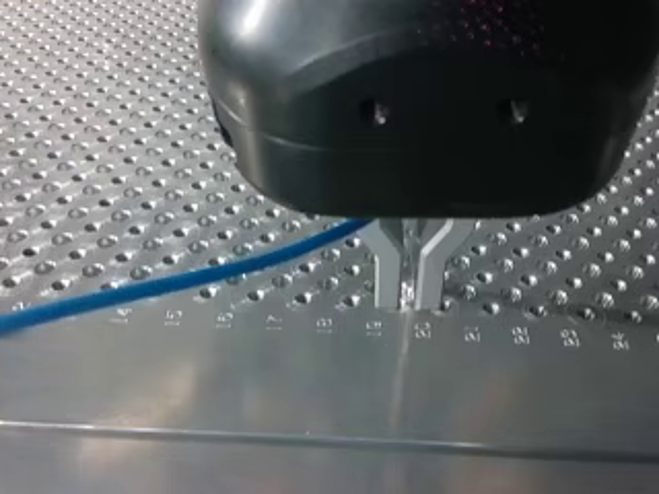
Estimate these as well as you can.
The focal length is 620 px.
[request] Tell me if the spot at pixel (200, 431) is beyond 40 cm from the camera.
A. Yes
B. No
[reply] B. No
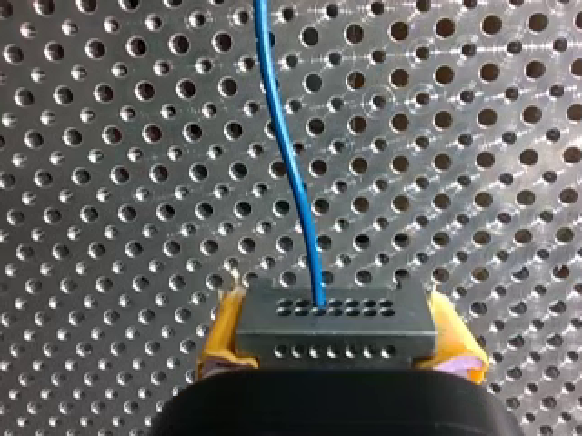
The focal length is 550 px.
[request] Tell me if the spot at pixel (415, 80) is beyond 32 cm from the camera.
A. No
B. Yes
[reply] A. No
